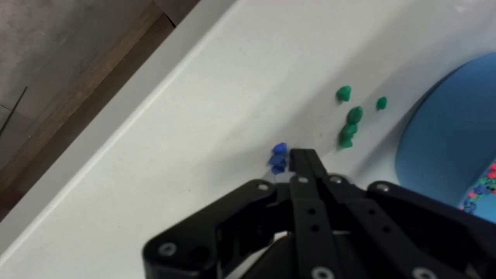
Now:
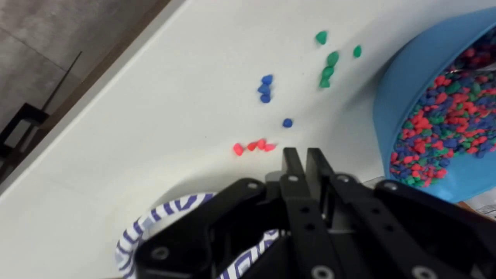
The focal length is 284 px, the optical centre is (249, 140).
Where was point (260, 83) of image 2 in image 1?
[271, 153]
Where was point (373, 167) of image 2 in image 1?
hidden
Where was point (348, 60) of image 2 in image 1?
[372, 113]
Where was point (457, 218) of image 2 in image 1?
on the gripper
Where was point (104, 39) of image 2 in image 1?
[53, 71]
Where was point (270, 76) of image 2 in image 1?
[283, 145]
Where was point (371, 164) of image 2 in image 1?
hidden
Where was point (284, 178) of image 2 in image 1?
on the gripper
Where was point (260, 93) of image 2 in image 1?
[271, 165]
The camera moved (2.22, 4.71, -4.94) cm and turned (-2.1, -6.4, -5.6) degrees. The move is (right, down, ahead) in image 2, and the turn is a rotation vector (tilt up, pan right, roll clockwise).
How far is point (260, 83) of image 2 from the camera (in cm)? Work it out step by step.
In image 1: (271, 153)
Lens distortion: small
Without the rotation = (271, 153) rotated by (2.1, 6.4, 5.6) degrees = (302, 146)
Shift in y = 146 - 83 = 63 px
Pixels from centre = 146 - 140 = 6 px
Depth = (focal length * move down - pixels from centre * move ahead) / shift = (284 * 4.71 - 6 * (-4.94)) / 63 = (1337.64 - (-29.64)) / 63 = 1367.28 / 63 = 21.7 cm
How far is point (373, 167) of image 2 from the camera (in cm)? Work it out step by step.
In image 1: hidden, so can't triangulate
Depth by eye: about 30.4 cm
